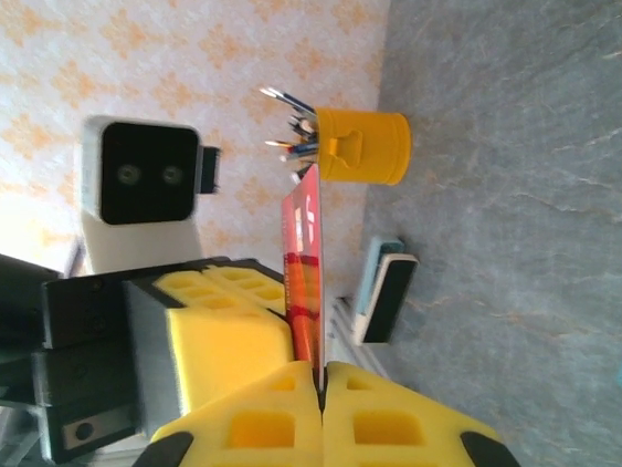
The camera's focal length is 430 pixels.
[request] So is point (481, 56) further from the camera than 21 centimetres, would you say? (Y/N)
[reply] Y.
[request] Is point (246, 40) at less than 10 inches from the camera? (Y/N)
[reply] N.
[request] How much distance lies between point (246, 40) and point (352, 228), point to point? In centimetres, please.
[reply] Estimated: 32.9 centimetres.
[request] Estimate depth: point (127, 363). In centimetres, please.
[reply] About 17.1 centimetres.
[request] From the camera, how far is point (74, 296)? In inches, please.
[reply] 6.3 inches or so.
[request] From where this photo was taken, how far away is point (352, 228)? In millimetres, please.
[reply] Roughly 717 millimetres from the viewpoint.
